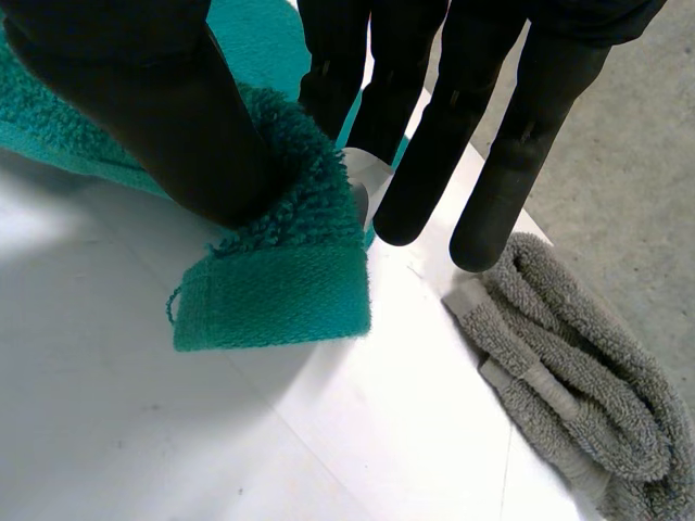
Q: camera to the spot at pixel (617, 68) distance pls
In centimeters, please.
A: 50.6 centimeters
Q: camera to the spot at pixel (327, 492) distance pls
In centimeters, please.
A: 15.9 centimeters
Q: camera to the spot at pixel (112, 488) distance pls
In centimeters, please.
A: 11.6 centimeters
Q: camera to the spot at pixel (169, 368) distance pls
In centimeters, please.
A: 14.5 centimeters
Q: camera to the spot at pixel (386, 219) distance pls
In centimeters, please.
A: 13.1 centimeters
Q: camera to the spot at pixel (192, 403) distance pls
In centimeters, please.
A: 14.3 centimeters
